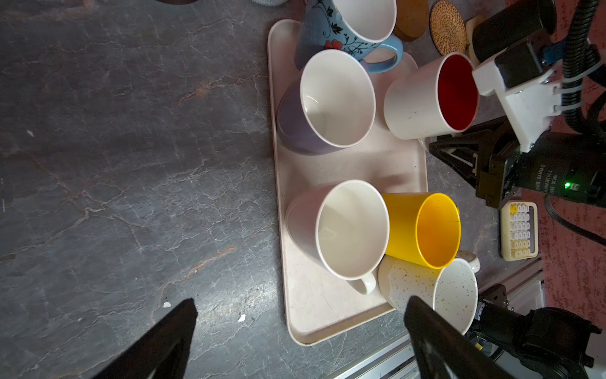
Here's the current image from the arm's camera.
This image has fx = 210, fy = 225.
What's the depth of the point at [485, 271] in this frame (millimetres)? 459mm
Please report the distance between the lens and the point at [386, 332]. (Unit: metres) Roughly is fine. 0.34m
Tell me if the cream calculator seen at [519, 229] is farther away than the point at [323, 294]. yes
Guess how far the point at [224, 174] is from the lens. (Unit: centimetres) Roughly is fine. 24cm
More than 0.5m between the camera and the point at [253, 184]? no
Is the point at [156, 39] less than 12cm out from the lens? no
